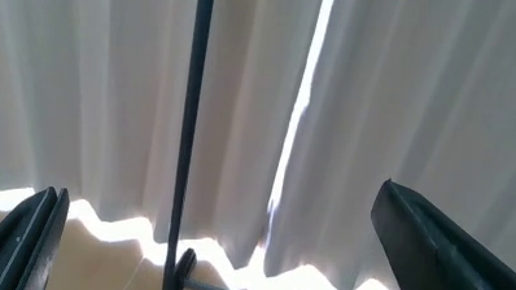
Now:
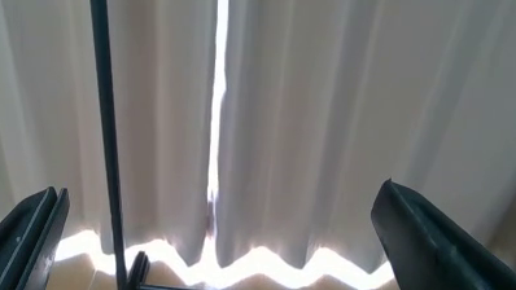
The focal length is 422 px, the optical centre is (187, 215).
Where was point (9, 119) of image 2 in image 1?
[94, 98]
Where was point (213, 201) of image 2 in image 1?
[272, 210]
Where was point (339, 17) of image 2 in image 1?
[440, 50]
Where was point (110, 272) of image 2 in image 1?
[157, 261]
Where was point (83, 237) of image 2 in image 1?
[137, 223]
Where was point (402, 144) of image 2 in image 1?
[481, 190]
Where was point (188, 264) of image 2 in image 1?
[235, 267]
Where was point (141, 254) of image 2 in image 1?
[190, 251]
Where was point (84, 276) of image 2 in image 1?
[132, 260]
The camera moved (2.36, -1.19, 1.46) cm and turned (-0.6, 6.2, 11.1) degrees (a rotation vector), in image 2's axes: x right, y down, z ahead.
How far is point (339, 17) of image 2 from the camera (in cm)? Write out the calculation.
In image 1: (440, 50)
Lens distortion: small
Corrected for the turn = (440, 50) rotated by (0.6, -6.2, -11.1) degrees = (348, 14)
Disparity in x = 348 - 339 = 9 px, too small to triangulate
Estimated depth ≈ 65.7 cm
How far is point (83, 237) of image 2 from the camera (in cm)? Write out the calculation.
In image 1: (137, 223)
Lens distortion: small
Corrected for the turn = (137, 223) rotated by (0.6, -6.2, -11.1) degrees = (92, 233)
Disparity in x = 92 - 83 = 9 px, too small to triangulate
Estimated depth ≈ 109.2 cm
